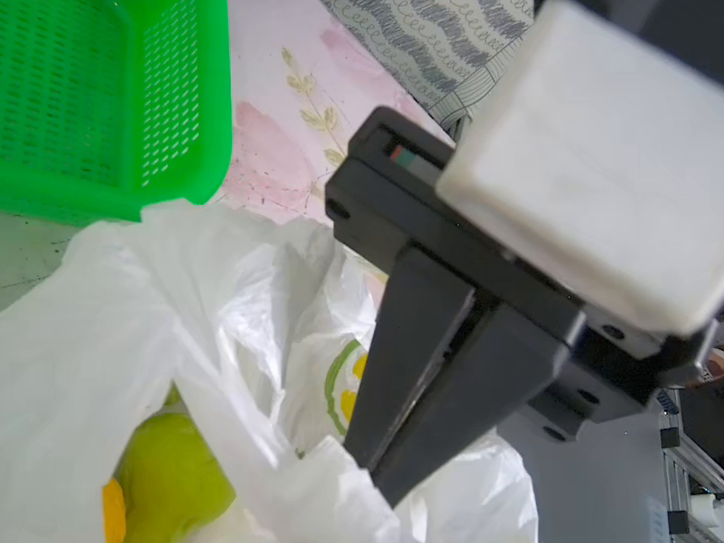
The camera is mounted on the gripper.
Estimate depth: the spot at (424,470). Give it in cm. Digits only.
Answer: 11.9
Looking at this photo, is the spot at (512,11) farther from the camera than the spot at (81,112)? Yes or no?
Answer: Yes.
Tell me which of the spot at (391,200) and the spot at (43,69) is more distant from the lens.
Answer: spot at (43,69)
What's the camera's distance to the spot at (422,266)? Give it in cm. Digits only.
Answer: 12.4
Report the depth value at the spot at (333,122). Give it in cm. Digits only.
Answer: 56.0
